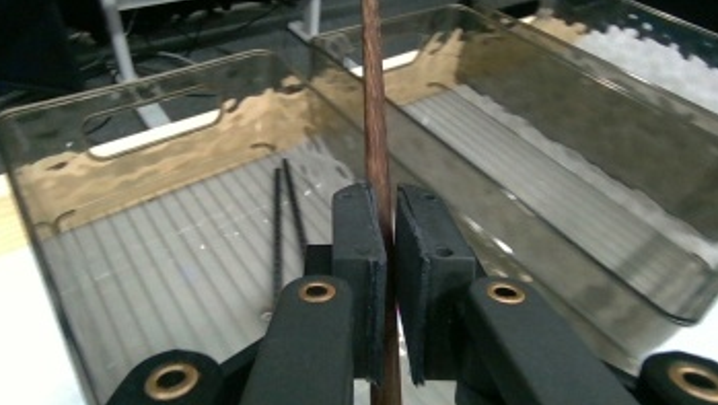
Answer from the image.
Checking: how far is point 301,64 from my camera right now? In mm, please. No need to be exact. Tell me briefly.
Estimated at 278 millimeters.

Give me the range from the camera to point 142,89. In mm, please. No need to be exact. Tell me briefly.
I'd estimate 245 millimeters.

Which of point 5,348 and point 463,348 is the camera farther from? Tell me briefly.
It's point 5,348.

Say the depth of point 632,153. In mm, please. No need to be exact. Tell me briefly.
Maybe 319 millimeters.

Camera distance of point 712,204? In mm, please. No need to be exact. Tell me briefly.
About 295 millimeters.

Is point 513,295 in excess of 100 millimeters from the lens? Return a boolean.
false

